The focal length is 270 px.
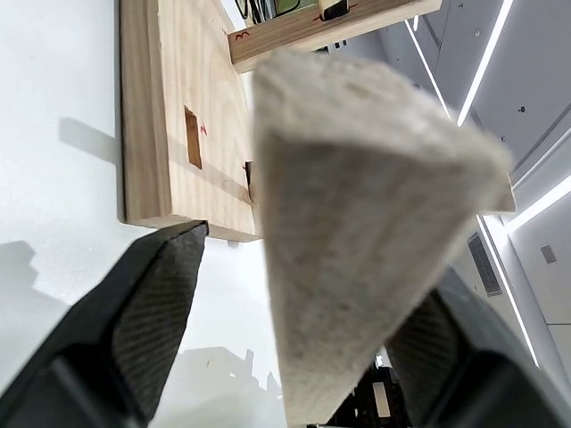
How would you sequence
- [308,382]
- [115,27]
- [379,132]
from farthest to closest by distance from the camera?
[115,27], [308,382], [379,132]

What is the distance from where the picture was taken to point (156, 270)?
6.5 centimetres

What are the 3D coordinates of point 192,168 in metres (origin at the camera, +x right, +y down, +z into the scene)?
(-0.051, -0.030, 0.151)

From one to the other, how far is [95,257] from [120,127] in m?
0.07

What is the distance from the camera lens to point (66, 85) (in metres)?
0.12

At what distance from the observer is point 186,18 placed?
184 mm

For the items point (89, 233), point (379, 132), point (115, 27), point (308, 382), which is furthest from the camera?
point (115, 27)

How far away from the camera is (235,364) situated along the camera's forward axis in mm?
204

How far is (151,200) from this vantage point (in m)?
0.13

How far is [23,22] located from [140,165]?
0.07 metres

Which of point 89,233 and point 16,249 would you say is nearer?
point 16,249

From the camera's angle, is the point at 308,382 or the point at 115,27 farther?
the point at 115,27

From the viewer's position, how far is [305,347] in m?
0.07

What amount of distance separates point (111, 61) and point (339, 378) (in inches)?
7.16

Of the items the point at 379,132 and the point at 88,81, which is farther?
the point at 88,81

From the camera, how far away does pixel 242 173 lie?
230mm

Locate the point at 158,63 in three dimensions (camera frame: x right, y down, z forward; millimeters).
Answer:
(-66, -83, 143)

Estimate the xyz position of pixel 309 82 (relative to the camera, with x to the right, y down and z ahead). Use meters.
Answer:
(0.004, -0.020, 0.039)

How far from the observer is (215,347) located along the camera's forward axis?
0.598 feet

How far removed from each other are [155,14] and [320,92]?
6.50 inches

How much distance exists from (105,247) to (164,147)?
0.176 feet

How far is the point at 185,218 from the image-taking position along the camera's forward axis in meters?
0.14

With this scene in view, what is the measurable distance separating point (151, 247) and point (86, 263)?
0.06 m
